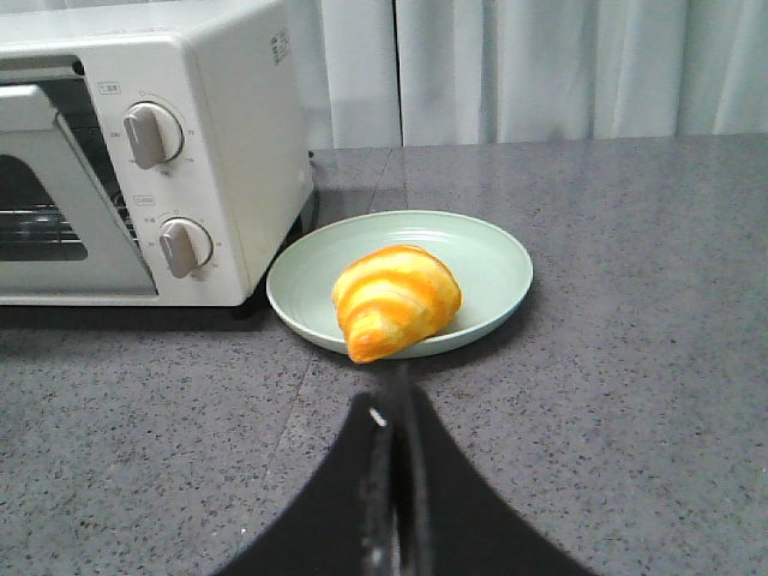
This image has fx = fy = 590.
what sideways move puts the gripper in line with the plate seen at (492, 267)?
Answer: Right 8.3cm
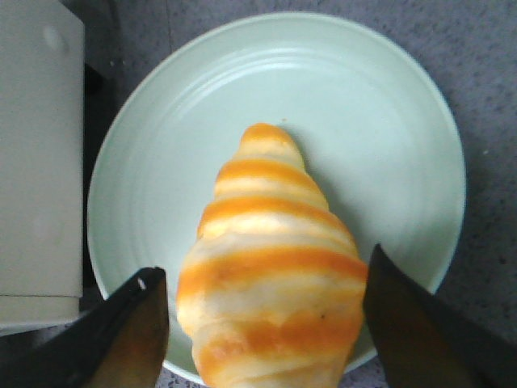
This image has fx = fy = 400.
what sideways move puts the gripper in line with the plate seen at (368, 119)?
Answer: Right 5.6cm
